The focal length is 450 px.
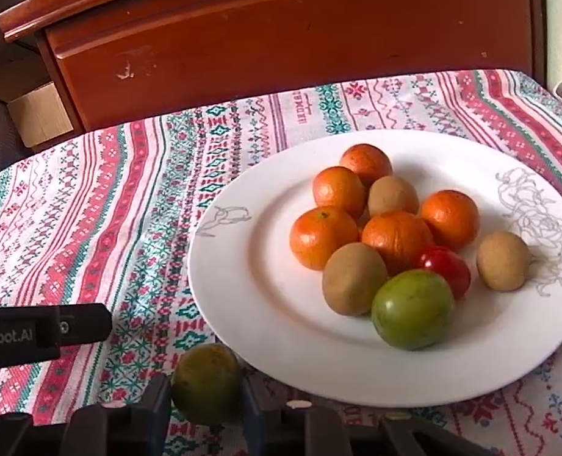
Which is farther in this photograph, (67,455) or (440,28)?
(440,28)

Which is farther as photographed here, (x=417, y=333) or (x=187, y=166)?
(x=187, y=166)

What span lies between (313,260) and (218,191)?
109mm

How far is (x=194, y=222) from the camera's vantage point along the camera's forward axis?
27.4 cm

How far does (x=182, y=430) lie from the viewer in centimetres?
16.3

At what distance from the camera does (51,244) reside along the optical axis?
296 mm

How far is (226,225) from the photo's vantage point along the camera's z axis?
0.248 meters

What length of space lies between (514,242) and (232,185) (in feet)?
0.542

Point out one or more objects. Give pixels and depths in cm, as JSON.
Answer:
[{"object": "plate", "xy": [241, 283], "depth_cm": 21.3}, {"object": "green fruit", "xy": [208, 383], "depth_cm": 13.0}]

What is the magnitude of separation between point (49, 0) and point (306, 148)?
0.245 meters

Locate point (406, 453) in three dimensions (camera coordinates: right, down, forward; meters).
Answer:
(0.024, 0.039, 0.073)

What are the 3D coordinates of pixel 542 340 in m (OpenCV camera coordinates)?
(0.105, 0.040, 0.154)

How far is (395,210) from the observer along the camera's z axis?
208 millimetres

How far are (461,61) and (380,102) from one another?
0.299 ft

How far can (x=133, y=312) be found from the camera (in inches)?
8.80

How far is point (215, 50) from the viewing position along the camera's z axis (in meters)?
0.359

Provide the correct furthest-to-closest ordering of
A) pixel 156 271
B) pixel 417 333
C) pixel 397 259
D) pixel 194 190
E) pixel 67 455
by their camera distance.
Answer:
pixel 194 190
pixel 156 271
pixel 397 259
pixel 417 333
pixel 67 455

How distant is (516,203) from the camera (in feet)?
0.746
